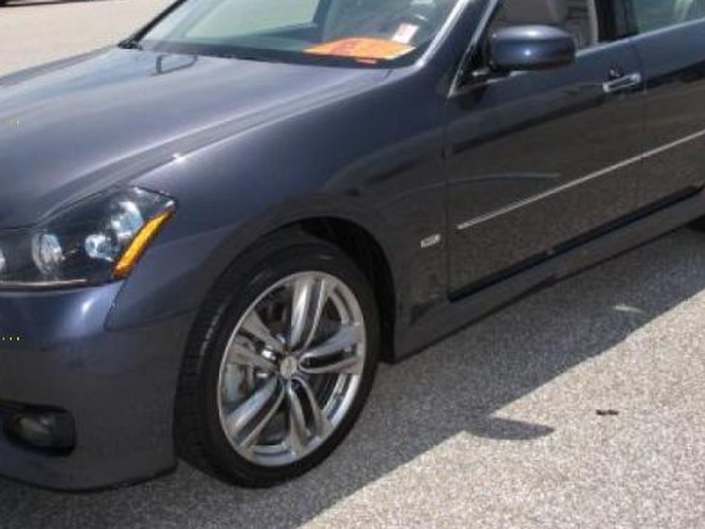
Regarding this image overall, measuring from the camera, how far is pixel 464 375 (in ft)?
13.5

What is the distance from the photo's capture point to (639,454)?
3.49 meters

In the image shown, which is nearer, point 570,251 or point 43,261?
point 43,261

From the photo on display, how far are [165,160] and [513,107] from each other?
1.48 metres

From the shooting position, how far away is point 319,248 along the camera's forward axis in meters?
3.24

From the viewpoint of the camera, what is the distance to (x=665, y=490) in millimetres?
3278

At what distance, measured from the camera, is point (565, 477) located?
3350 mm

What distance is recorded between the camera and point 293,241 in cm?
316

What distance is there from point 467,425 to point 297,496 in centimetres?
73

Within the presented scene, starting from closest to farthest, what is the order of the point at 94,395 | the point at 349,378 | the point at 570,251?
1. the point at 94,395
2. the point at 349,378
3. the point at 570,251

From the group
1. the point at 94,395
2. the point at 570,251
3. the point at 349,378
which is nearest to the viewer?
the point at 94,395

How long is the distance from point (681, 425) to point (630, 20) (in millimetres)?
1892

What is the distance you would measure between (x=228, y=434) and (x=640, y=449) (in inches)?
54.3

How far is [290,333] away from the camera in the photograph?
10.7ft

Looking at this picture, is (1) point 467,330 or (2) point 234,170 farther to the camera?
(1) point 467,330

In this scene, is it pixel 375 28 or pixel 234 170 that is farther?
pixel 375 28

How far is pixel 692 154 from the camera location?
16.7 ft

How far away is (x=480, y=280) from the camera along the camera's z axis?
391cm

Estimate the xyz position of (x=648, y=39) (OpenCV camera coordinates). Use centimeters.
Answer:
(129, -98, 473)

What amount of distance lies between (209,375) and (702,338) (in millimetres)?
2368

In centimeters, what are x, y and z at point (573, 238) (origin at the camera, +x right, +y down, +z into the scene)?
(90, -11, 440)

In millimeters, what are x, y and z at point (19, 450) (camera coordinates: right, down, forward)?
(-902, 504, 2833)

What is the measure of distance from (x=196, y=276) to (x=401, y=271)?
877 millimetres
